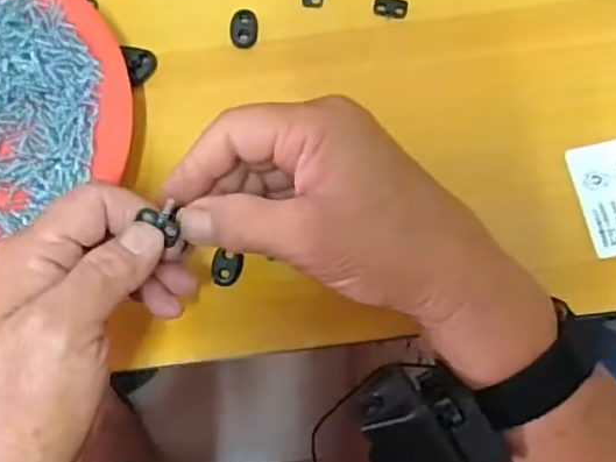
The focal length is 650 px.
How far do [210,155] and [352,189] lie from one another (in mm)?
60

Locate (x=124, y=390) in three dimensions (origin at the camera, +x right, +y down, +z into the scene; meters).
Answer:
(-0.231, 0.201, 0.776)

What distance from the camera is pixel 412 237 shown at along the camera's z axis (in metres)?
0.235

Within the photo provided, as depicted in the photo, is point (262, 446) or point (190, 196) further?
point (262, 446)

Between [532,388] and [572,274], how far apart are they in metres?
0.103

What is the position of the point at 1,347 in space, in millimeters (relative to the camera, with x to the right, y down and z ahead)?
(-109, 42, 218)

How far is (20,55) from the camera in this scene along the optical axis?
13.38 inches

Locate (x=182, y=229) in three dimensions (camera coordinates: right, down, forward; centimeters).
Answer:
(-5.2, 0.0, 26.0)

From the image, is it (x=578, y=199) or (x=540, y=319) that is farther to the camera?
(x=578, y=199)

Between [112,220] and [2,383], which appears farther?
[112,220]

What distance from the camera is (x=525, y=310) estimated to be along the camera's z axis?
9.98 inches

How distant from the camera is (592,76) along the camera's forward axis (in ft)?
1.183

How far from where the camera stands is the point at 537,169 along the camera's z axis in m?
0.350

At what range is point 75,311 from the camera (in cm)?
21.8

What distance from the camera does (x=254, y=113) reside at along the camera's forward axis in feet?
0.821

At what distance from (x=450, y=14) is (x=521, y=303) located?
7.17 inches

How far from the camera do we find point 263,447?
800 mm

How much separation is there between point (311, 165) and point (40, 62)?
0.182 m

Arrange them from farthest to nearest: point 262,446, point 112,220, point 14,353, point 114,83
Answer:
point 262,446 → point 114,83 → point 112,220 → point 14,353

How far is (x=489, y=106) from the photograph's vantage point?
35.6 centimetres

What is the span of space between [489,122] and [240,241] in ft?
0.554

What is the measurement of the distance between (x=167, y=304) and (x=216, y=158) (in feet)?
0.240

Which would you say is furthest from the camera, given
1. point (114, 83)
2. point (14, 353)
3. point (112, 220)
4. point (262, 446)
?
point (262, 446)
